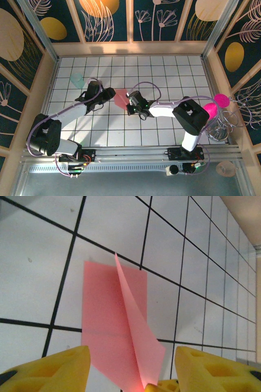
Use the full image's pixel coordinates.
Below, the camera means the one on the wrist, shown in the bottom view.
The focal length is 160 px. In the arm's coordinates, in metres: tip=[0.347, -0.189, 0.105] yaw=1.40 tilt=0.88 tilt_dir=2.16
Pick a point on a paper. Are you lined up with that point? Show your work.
Paper: at (108, 326)
Where the gripper would land if lowered straight down: (70, 335)
Error right in the image: about 0.045 m
Error up in the image: about 0.007 m
Image right, in the arm's axes = (cos(yaw), sin(yaw)) = (cos(1.40), sin(1.40)) = (0.170, 0.985)
Image up, in the arm's axes = (-sin(yaw), cos(yaw)) = (-0.985, 0.170)
Move = error right * image right + error up * image up = 0.045 * (0.170, 0.985) + 0.007 * (-0.985, 0.170) = (0.001, 0.046) m
Goal = tip + move = (0.347, -0.189) + (0.001, 0.046) = (0.348, -0.143) m
Distance to move = sqrt(0.001^2 + 0.046^2) = 0.046 m
Lined up (within 0.02 m)? 0.046 >= 0.02, so no
